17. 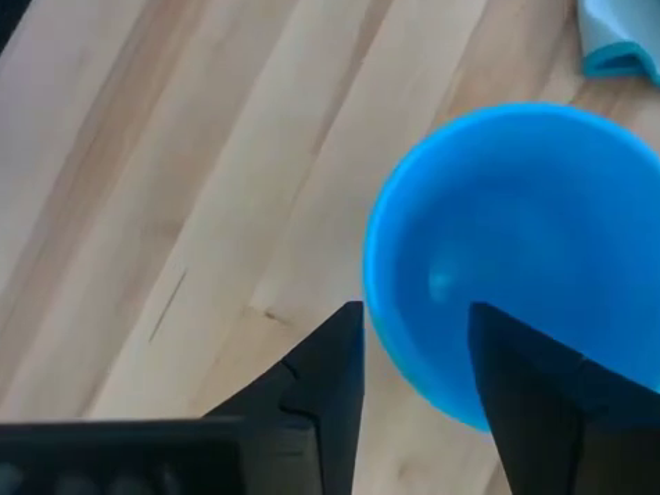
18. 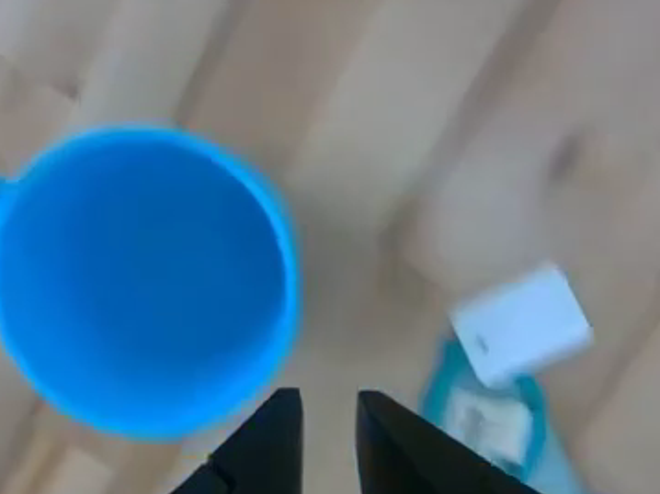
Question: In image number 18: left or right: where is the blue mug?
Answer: left

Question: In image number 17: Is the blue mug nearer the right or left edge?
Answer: right

